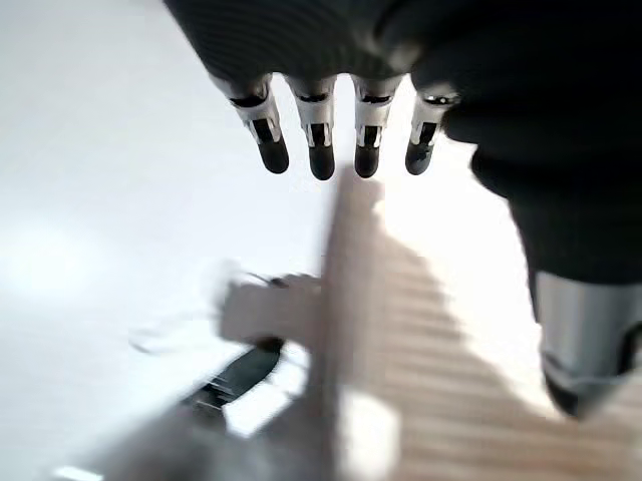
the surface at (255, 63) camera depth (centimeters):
7.2
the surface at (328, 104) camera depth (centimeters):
13.4
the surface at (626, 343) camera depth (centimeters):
7.3
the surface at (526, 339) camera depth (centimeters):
20.9
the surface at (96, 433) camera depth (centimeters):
18.3
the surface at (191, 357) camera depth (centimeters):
20.5
